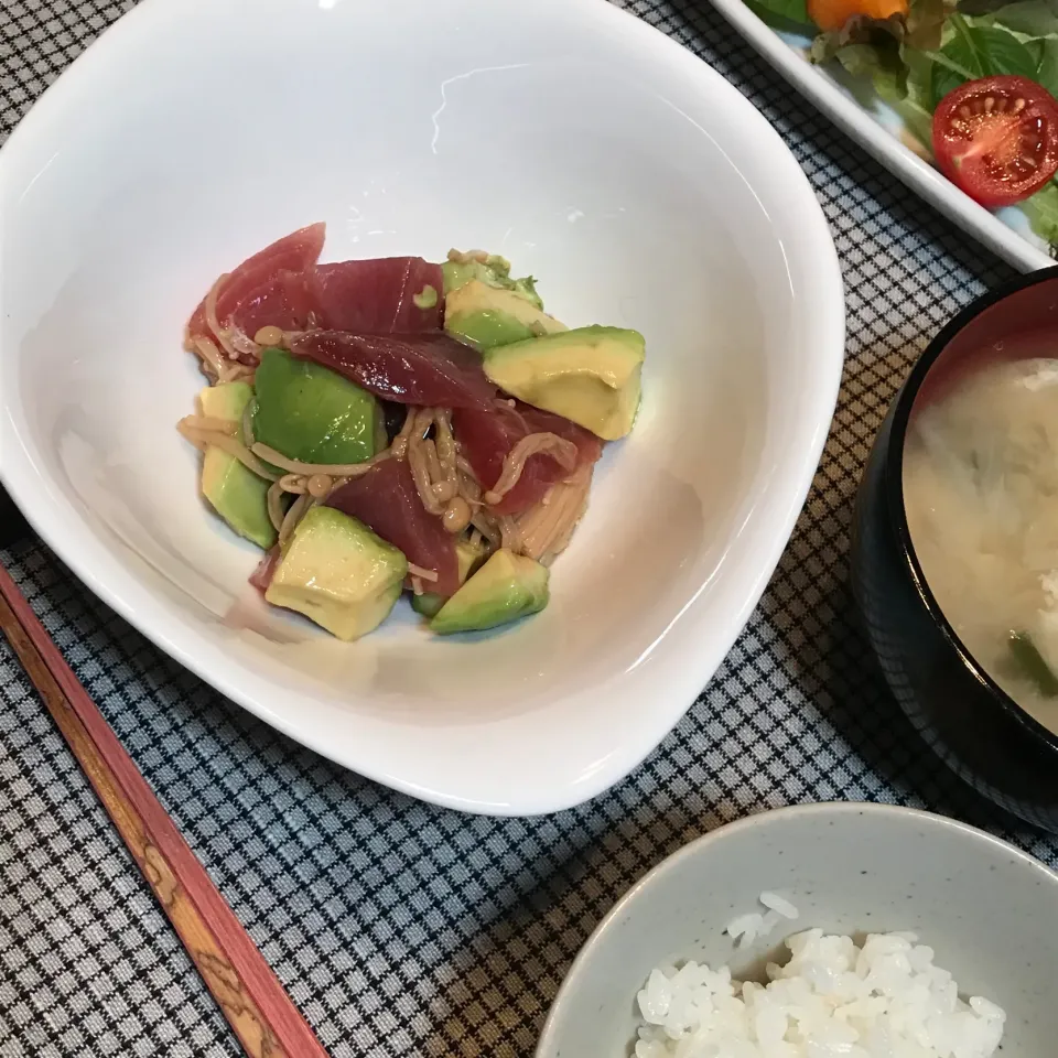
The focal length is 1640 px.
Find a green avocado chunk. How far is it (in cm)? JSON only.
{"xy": [231, 473], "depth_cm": 35.2}
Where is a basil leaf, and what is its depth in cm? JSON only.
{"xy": [979, 56], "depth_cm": 45.0}
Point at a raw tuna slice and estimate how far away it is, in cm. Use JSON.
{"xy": [403, 366], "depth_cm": 34.8}
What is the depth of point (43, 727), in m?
0.36
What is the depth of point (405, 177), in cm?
39.5
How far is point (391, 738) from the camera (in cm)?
30.2
